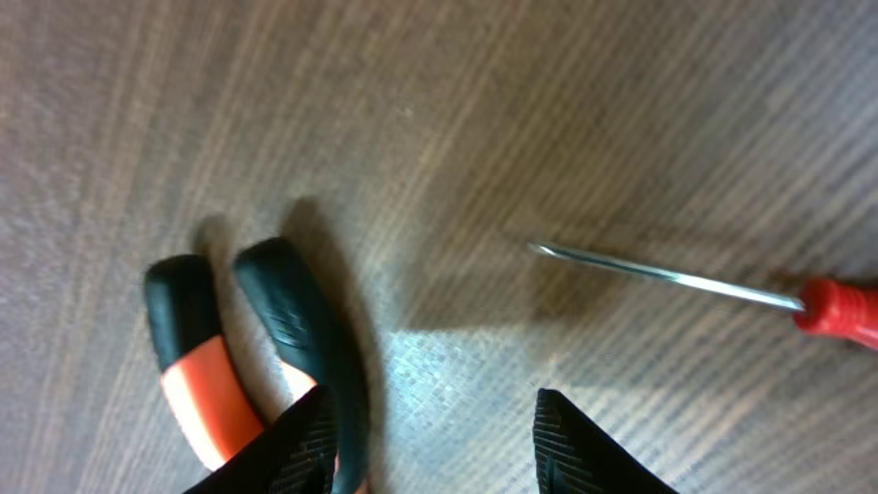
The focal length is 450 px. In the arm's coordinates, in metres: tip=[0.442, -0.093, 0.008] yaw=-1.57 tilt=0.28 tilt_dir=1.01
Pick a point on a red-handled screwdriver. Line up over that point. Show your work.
Red-handled screwdriver: pixel (833, 308)
Spot straight below the gripper: (452, 362)
Error right in the image ≈ 0.072 m
Error up in the image ≈ 0.027 m
Image right, in the arm's axes = (cos(yaw), sin(yaw)) = (cos(-1.57), sin(-1.57)) = (0.001, -1.000)
Image up, in the arm's axes = (-sin(yaw), cos(yaw)) = (1.000, 0.001)
Move = error right × image right + error up × image up = 0.072 × (0.001, -1.000) + 0.027 × (1.000, 0.001) = (0.027, -0.072) m
Target = tip + move = (0.442, -0.093) + (0.027, -0.072) = (0.469, -0.165) m
Length of the move = √(0.027² + (-0.072)²) = 0.077 m
Lined up before the move (within 0.02 m)? 0.077 ≥ 0.02, so no
